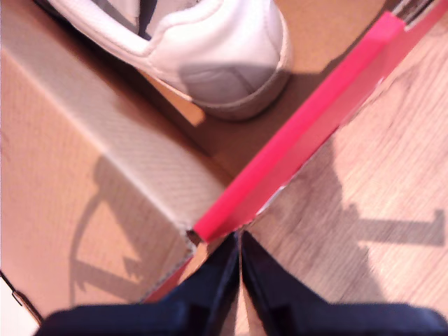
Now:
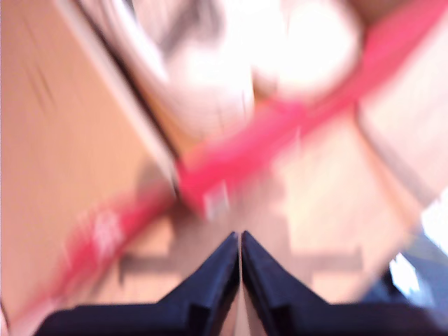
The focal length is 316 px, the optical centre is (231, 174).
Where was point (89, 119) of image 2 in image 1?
[38, 144]
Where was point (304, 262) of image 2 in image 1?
[413, 238]
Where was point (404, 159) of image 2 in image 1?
out of view
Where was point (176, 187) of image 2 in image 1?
[190, 234]
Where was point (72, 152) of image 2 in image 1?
[44, 191]
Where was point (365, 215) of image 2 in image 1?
out of view
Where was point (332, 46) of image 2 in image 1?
out of view
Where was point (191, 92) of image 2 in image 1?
[177, 46]
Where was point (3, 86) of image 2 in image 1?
out of view
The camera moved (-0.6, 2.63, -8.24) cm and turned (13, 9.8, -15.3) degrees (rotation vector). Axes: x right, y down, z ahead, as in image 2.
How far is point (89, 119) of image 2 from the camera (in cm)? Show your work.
In image 1: (38, 144)
Lens distortion: small
Without the rotation = (38, 144) rotated by (-13, -9.8, 15.3) degrees = (-34, 152)
Shift in x = -34 - 89 = -123 px
Pixels from centre = -34 - 231 = -265 px
Depth = (focal length * move right - pixels from centre * move ahead) / shift = (316 * (-0.6) - (-265) * (-8.24)) / (-123) = (-189.6 - 2183.6) / (-123) = -2373.2 / (-123) = 19.3 cm
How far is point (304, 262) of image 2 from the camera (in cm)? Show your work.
In image 1: (413, 238)
Lens distortion: small
Without the rotation = (413, 238) rotated by (-13, -9.8, 15.3) degrees = (327, 350)
Shift in y = 350 - 262 = 88 px
Pixels from centre = 350 - 174 = 176 px
Depth = (focal length * move down - pixels from centre * move ahead) / shift = (316 * 2.63 - 176 * (-8.24)) / 88 = (831.08 - (-1450.24)) / 88 = 2281.32 / 88 = 25.9 cm
